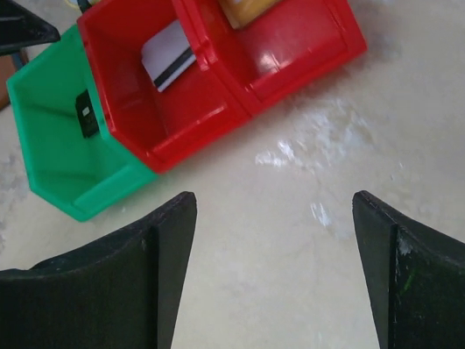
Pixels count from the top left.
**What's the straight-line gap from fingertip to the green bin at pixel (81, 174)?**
Around 353 mm to the green bin.

